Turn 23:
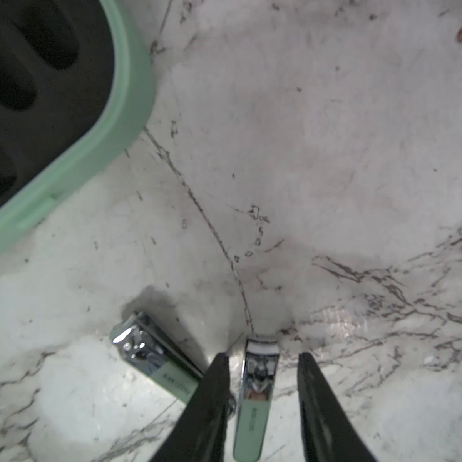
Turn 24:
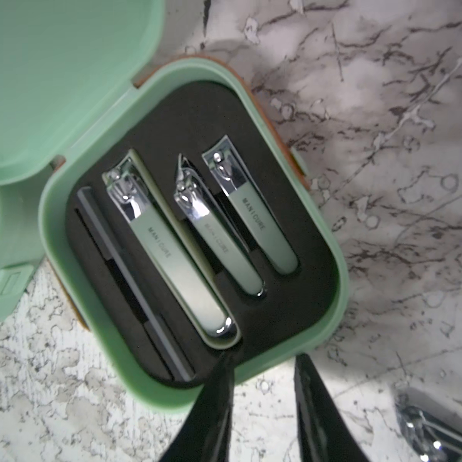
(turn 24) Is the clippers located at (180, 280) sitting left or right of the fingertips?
Left
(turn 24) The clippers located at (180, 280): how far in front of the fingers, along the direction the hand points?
0.023 m
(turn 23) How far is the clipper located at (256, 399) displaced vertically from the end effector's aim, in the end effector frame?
0.009 m down
